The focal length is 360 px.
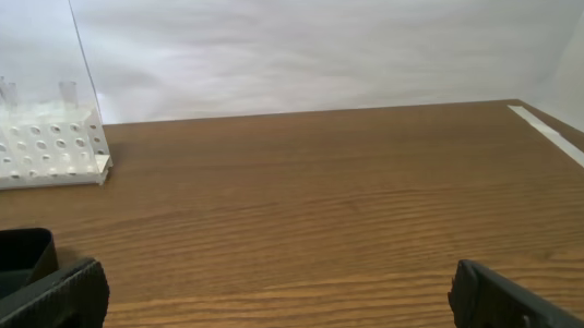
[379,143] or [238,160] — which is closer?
[238,160]

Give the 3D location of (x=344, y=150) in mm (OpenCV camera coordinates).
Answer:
(76, -19, 531)

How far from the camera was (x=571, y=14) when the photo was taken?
65.1 cm

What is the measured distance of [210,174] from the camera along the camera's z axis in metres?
0.47

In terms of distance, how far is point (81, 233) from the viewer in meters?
0.37

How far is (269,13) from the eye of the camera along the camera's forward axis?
553 mm

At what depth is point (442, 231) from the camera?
383 millimetres

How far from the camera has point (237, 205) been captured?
41.4 centimetres

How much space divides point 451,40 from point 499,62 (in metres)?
0.12

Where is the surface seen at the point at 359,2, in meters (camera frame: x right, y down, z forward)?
(0.105, -0.253, 0.568)

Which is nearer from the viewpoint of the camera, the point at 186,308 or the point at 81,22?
the point at 186,308

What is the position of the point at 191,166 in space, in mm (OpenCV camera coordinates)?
(-138, 3, 485)

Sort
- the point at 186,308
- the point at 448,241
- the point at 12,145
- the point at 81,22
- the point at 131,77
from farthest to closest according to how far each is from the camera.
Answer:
the point at 131,77, the point at 81,22, the point at 12,145, the point at 448,241, the point at 186,308

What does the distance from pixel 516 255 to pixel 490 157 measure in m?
0.20

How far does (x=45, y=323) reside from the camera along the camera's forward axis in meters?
0.07

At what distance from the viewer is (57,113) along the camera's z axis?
0.41 meters

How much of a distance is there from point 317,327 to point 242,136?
345 mm

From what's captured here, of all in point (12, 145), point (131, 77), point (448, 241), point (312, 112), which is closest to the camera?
point (448, 241)

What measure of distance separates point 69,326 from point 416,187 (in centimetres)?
42.5

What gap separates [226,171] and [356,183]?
0.560 feet

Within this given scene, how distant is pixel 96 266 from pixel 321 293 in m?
0.25

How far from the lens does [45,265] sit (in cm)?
28.3

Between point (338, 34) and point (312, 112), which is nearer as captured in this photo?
point (338, 34)
